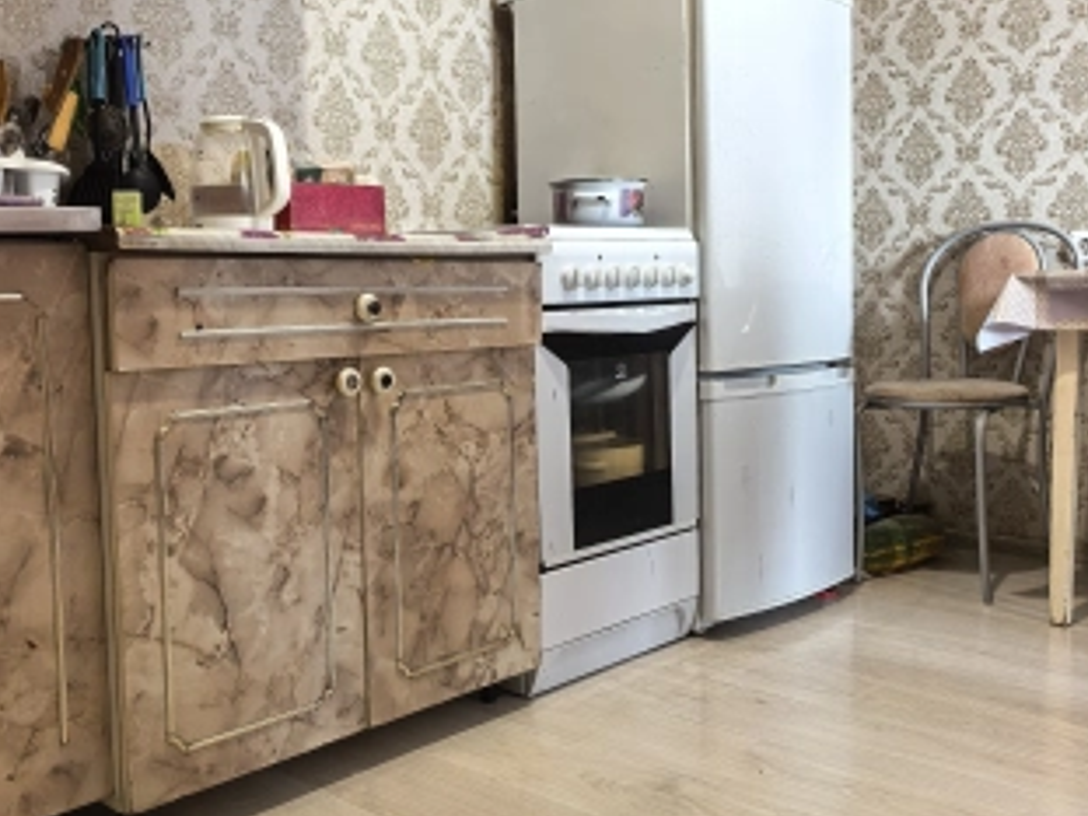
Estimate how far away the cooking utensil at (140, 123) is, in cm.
191.7
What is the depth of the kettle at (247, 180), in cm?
191.3
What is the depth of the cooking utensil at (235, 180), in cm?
191.3
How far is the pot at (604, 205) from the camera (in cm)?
242.6
